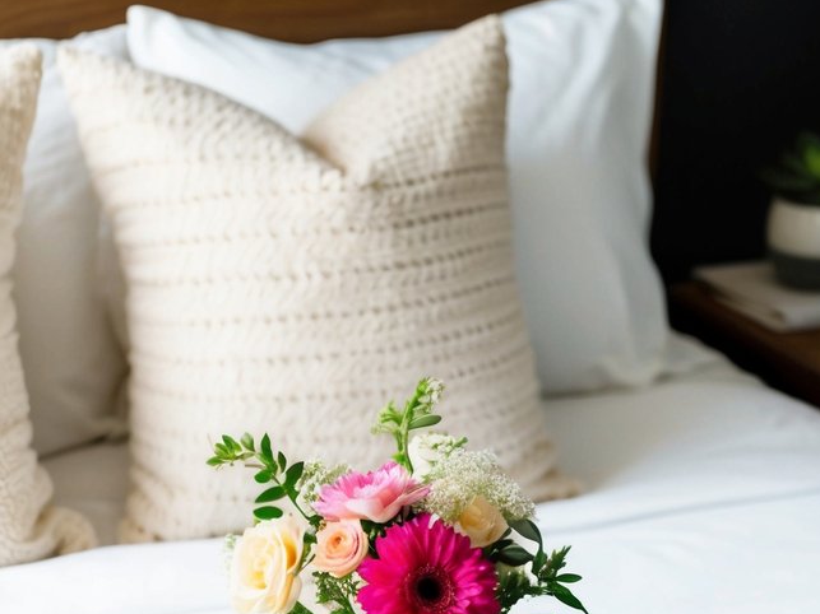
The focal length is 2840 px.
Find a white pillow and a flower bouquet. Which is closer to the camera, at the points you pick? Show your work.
White pillow: pixel (546, 156), depth ≈ 309.3 cm
Flower bouquet: pixel (393, 556), depth ≈ 188.6 cm
Comparison: 188.6 < 309.3
Closer: flower bouquet
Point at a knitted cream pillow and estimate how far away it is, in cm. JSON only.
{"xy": [311, 269], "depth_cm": 263.4}
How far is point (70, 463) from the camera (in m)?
2.882
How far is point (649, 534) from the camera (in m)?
2.736
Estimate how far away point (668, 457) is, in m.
2.930
